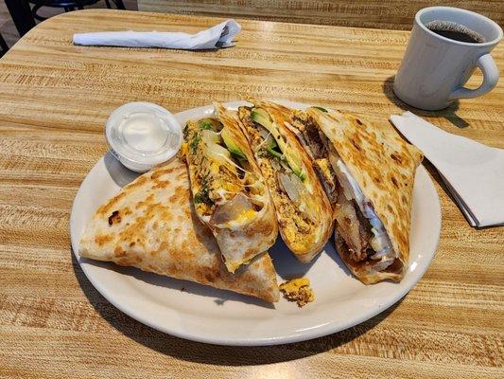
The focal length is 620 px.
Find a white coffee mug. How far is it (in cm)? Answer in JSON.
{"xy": [445, 60], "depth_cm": 64.4}
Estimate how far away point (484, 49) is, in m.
0.634
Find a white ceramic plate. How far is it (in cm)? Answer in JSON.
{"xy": [246, 310], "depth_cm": 46.8}
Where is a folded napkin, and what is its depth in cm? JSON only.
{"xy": [165, 37], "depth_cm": 75.7}
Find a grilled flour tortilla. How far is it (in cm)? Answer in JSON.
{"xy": [168, 237], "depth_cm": 48.3}
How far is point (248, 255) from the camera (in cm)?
47.0
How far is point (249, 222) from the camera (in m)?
0.470
